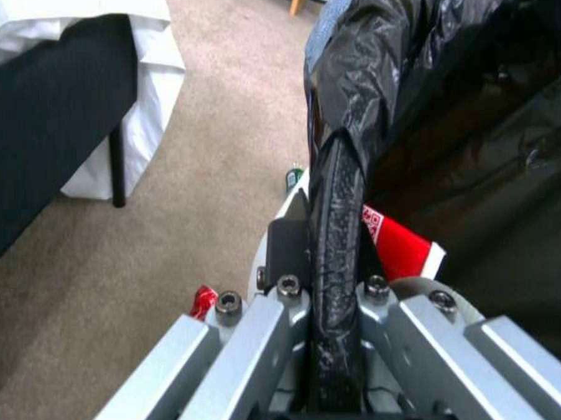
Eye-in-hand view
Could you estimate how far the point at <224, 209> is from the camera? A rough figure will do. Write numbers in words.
Seventy-six centimetres
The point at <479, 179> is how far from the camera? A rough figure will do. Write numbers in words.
Twenty centimetres
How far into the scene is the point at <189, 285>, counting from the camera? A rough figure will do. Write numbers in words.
Sixty-two centimetres
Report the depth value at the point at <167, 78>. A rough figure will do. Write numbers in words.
Fifty-four centimetres
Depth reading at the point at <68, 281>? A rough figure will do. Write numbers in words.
Fifty-six centimetres
